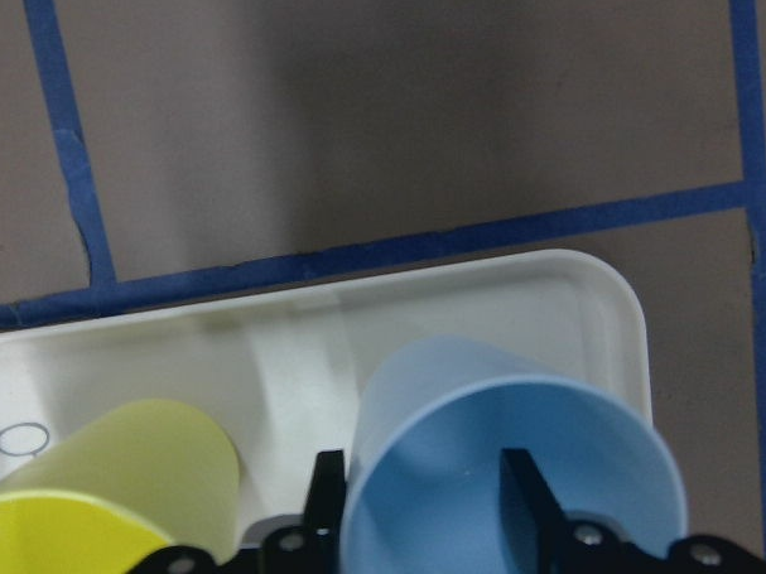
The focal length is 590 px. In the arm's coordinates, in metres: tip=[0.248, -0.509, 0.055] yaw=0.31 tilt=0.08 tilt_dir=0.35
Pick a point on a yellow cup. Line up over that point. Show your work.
Yellow cup: pixel (110, 486)
Spot straight below the gripper: (408, 439)
Gap right in the image ≈ -0.076 m
Gap up in the image ≈ 0.012 m (measured in the arm's xy plane; from this camera angle, the point appears below the landing spot)
Image right, in the arm's axes = (cos(yaw), sin(yaw)) = (cos(0.31), sin(0.31)) = (0.952, 0.305)
Image up, in the arm's axes = (-sin(yaw), cos(yaw)) = (-0.305, 0.952)
Move = gap right × image right + gap up × image up = -0.076 × (0.952, 0.305) + 0.012 × (-0.305, 0.952) = (-0.076, -0.012) m
New position = tip + move = (0.248, -0.509) + (-0.076, -0.012) = (0.172, -0.521) m
Distance to move = √((-0.076)² + (-0.012)²) = 0.077 m
Lined up before moving (within 0.02 m)? 0.077 ≥ 0.02, so no
